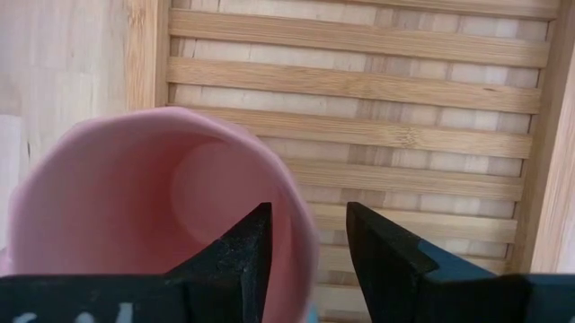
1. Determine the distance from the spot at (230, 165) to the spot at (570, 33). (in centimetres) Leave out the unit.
20.2
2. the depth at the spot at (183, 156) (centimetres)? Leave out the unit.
16.3
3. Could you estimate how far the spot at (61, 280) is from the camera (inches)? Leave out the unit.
1.4
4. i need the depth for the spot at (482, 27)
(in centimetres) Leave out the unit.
16.8
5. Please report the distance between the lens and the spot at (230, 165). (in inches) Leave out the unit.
6.5
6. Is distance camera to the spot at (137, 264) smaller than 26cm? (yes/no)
yes
